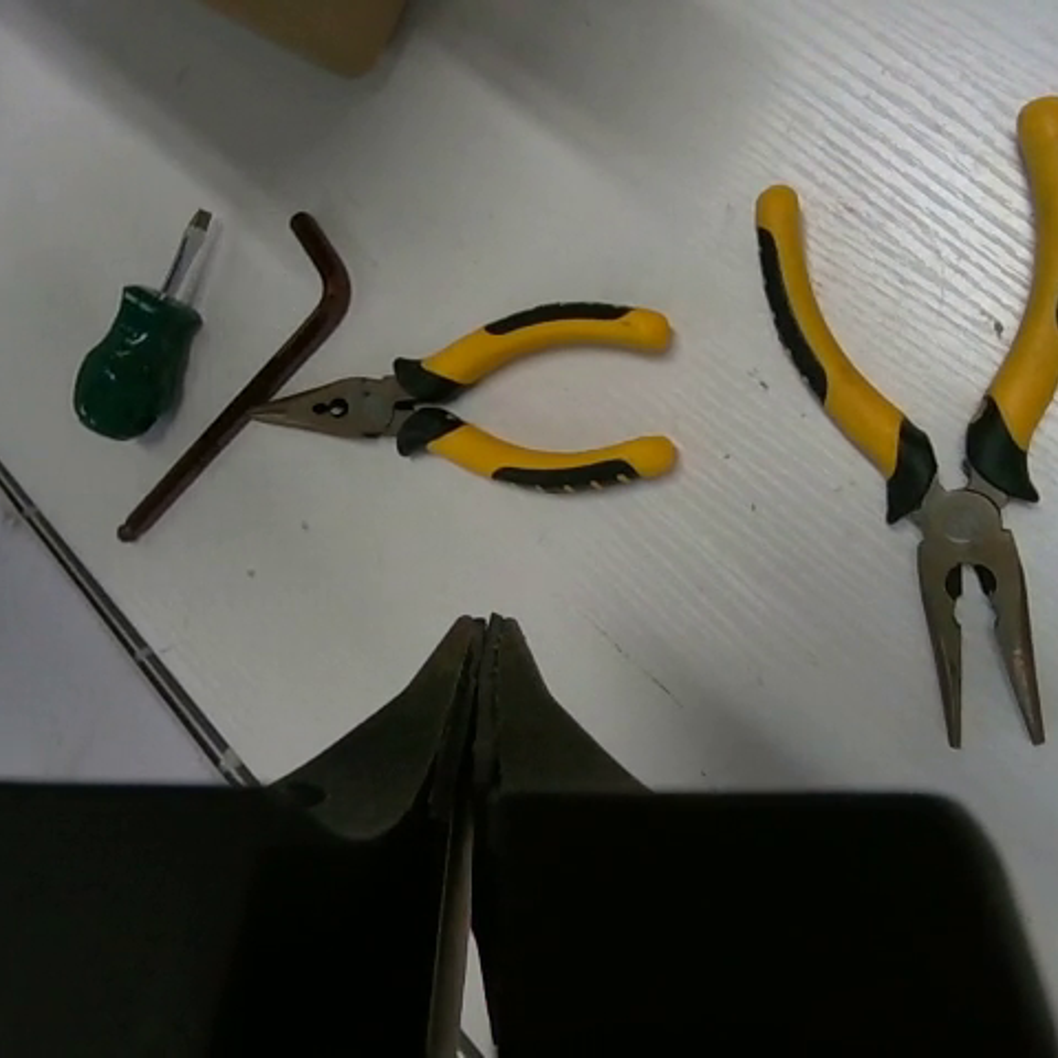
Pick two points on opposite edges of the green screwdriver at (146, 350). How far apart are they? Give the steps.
Actual size ≈ 8.8 cm
Endpoints: (100, 432), (209, 240)
Apparent size = √((209 − 100)² + (432 − 240)²) = 221 px
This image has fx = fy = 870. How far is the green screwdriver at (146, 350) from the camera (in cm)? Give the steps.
Depth = focal length × actual size ÷ apparent size = 870 × 8.8 ÷ 221 = 34.6 cm
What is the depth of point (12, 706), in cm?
42.3
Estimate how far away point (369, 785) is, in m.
0.079
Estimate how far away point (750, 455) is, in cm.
25.4
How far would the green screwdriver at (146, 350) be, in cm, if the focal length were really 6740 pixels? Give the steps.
Depth = focal length × actual size ÷ apparent size = 6740 × 8.8 ÷ 221 = 268.4 cm
